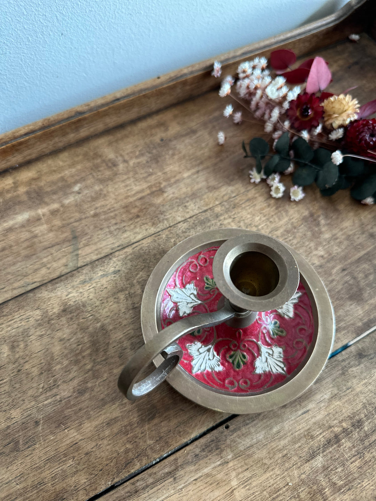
width (the brass candle holder): 102 mm.
the round brass base camera distance: 284 mm.
length (the curved handle arm): 65 mm.
the dark red dried flower at column 305, row 111 width across: 27 mm.
spatial distance the brass candle holder at column 233, row 312 to the round brass base at column 229, row 398: 48 mm.
